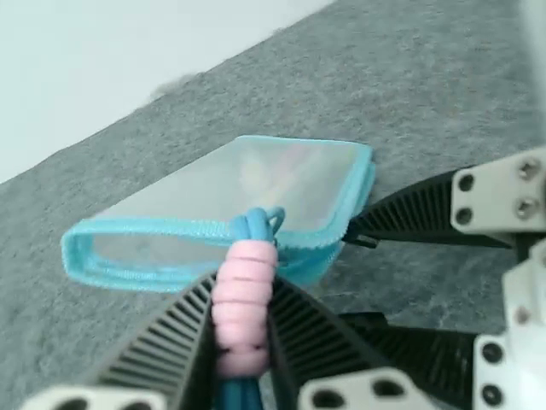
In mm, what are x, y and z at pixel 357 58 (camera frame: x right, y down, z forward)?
(79, -138, 357)

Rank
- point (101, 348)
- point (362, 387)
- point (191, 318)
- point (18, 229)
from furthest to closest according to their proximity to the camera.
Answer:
point (18, 229), point (101, 348), point (191, 318), point (362, 387)

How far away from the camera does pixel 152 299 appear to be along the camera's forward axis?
0.29m

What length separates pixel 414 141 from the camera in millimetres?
289

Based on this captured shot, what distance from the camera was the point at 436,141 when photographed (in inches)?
11.16

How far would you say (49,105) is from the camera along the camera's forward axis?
435 millimetres

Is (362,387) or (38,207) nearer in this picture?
(362,387)

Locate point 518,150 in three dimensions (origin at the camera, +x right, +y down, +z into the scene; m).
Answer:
(0.166, -0.038, 0.260)

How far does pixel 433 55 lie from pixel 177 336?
0.33 meters

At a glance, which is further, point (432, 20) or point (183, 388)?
point (432, 20)

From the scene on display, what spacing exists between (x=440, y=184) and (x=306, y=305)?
0.226 feet

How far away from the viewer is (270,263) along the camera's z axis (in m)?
0.11

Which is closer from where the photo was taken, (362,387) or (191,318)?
(362,387)

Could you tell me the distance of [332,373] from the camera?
7.7 centimetres

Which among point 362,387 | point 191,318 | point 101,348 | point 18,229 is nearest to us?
point 362,387

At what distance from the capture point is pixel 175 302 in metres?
0.10

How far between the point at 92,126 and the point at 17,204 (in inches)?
4.78

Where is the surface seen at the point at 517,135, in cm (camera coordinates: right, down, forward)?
(16.9, -5.0, 26.6)

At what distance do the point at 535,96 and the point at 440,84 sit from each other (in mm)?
66

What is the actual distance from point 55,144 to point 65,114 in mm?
40

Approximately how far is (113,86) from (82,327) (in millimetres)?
279

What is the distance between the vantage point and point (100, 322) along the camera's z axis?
29.1 centimetres

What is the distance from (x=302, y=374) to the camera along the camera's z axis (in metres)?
0.08
